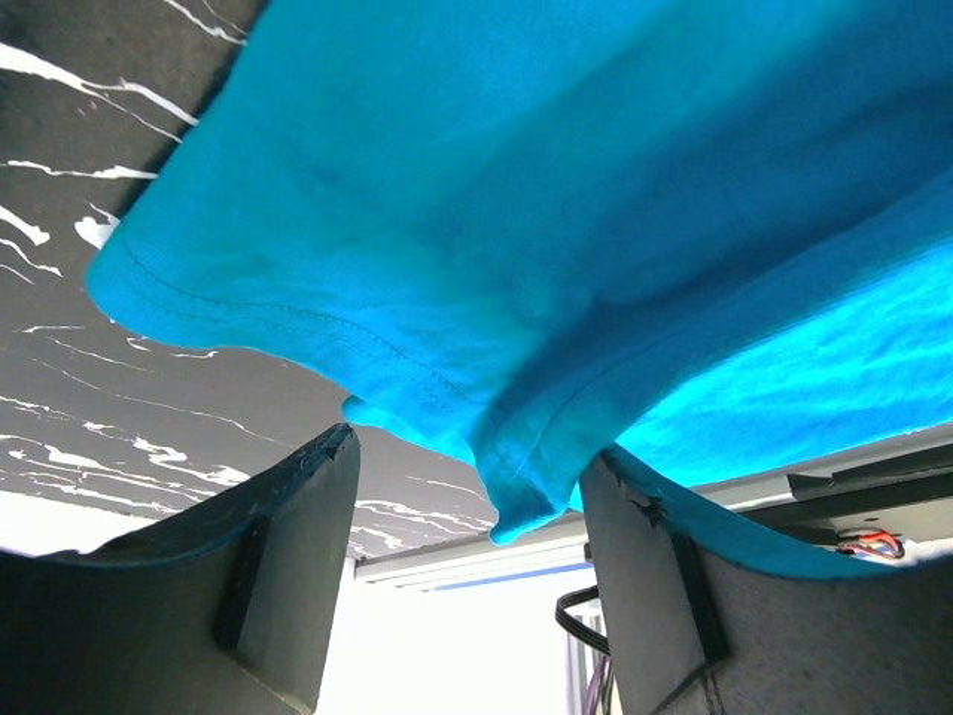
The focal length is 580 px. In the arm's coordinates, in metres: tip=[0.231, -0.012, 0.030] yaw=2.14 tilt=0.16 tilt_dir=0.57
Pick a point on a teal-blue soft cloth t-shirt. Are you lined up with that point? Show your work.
Teal-blue soft cloth t-shirt: at (557, 230)
Where the gripper would land: (471, 412)
Offset right in the picture ≈ 0.015 m
Offset up in the picture ≈ 0.061 m
Picture right, in the arm's axes = (cos(yaw), sin(yaw)) = (cos(2.14), sin(2.14)) = (-0.539, 0.842)
Picture up, in the arm's axes = (-sin(yaw), cos(yaw)) = (-0.842, -0.539)
Move = offset right × picture right + offset up × picture up = 0.015 × (-0.539, 0.842) + 0.061 × (-0.842, -0.539) = (-0.059, -0.020) m
Target = tip + move = (0.231, -0.012) + (-0.059, -0.020) = (0.172, -0.032) m
Distance to move = √((-0.059)² + (-0.020)²) = 0.062 m
Lined up (within 0.02 m)? 0.062 ≥ 0.02, so no
